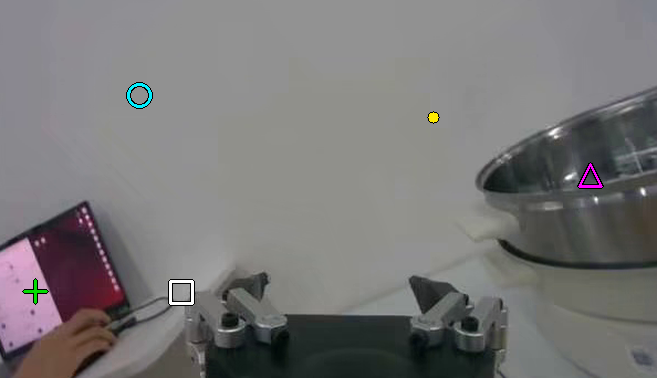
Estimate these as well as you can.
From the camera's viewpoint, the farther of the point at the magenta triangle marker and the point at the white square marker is the point at the white square marker.
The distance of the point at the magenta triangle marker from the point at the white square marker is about 28.8 in.
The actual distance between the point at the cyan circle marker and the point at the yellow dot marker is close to 24.1 in.
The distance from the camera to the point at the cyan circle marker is 30.5 in.
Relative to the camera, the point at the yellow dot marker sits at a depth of 27.5 in.
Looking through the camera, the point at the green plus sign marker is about 32.5 in away.
